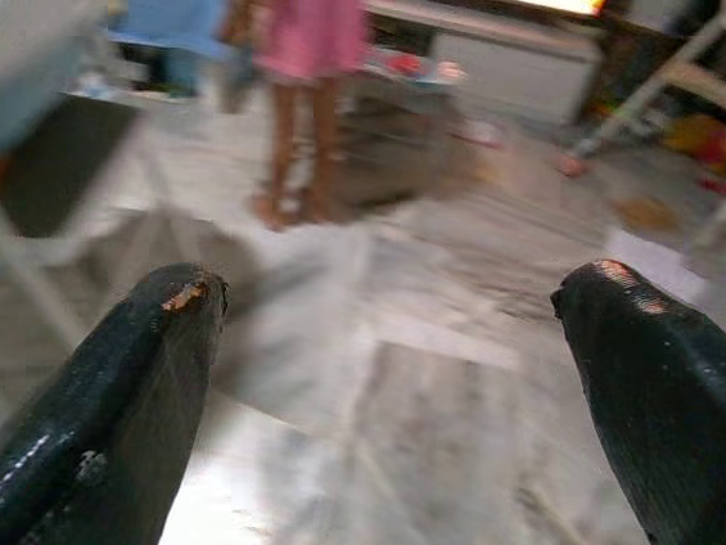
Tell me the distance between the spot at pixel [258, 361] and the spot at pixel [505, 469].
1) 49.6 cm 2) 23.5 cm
1

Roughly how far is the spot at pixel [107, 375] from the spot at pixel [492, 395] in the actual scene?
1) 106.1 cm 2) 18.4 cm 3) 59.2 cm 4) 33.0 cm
1

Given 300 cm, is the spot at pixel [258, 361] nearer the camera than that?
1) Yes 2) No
1

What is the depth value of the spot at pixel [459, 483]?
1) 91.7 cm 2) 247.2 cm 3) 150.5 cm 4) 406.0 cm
1

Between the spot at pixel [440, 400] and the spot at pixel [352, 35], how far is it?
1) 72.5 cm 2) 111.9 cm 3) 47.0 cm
1

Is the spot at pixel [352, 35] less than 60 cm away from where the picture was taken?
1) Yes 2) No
2

